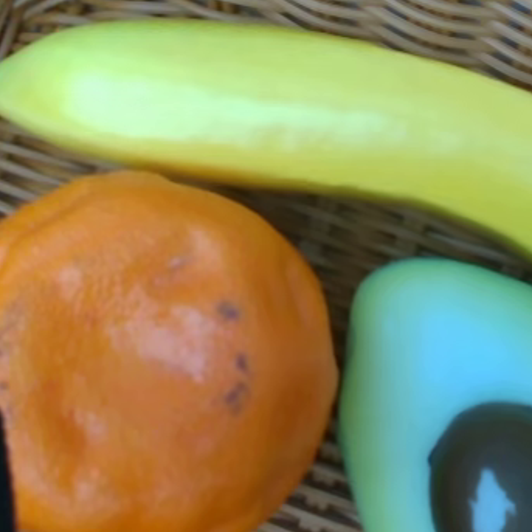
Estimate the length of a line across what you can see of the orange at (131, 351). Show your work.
Real size ≈ 6.9 cm
Endpoints: (28, 205), (255, 524)
Size in pixels = √((255 - 28)² + (524 - 205)²) = 392 px
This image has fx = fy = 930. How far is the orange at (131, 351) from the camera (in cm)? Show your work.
Distance from the camera = focal length × real size / size in pixels = 930 × 6.9 / 392 = 16.4 cm
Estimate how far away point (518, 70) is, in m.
0.207
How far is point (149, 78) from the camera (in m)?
0.185
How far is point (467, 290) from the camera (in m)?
0.179
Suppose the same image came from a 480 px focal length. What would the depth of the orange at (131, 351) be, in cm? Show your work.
Distance from the camera = focal length × real size / size in pixels = 480 × 6.9 / 392 = 8.4 cm
